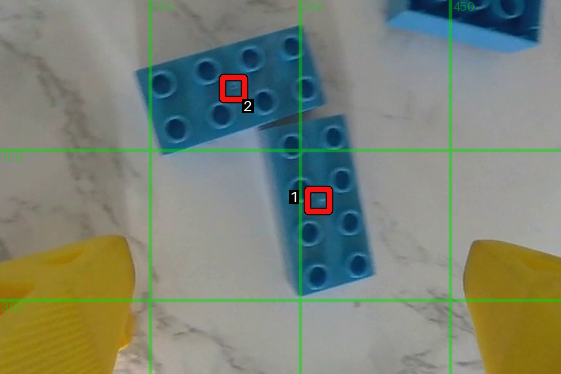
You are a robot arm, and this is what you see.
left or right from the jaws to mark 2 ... Left
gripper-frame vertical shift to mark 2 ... Up: 0.8cm
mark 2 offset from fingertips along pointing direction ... 7.3cm
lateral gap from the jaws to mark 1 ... Right: 0.7cm
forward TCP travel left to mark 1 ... 5.9cm
